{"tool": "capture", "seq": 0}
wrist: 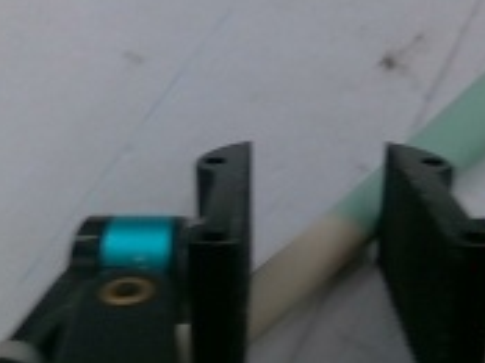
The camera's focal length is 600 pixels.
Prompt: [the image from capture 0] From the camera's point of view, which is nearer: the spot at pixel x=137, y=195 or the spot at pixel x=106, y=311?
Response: The spot at pixel x=106, y=311

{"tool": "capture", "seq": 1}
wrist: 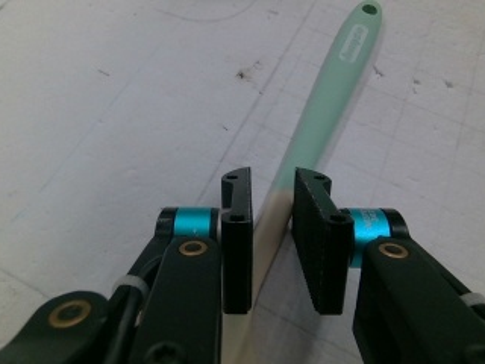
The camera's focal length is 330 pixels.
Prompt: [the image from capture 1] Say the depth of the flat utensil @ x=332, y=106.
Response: Approximately 13.2 cm

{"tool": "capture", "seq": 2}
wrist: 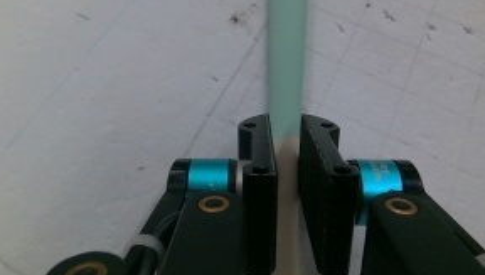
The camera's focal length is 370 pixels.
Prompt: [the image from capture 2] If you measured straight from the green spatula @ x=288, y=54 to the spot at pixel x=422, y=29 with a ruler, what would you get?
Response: Approximately 5.5 cm

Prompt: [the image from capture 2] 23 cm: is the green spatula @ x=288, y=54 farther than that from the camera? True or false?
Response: False

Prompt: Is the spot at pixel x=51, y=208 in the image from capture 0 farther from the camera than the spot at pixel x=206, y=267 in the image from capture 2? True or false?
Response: True

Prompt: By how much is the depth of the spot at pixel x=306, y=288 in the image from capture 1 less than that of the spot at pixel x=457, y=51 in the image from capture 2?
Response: 3.0 cm

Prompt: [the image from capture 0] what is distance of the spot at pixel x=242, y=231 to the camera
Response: Approximately 7.7 cm

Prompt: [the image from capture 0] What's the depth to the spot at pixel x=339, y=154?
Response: Approximately 12.1 cm

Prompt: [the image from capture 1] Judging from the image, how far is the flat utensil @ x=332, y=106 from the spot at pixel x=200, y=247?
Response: Approximately 8.9 cm

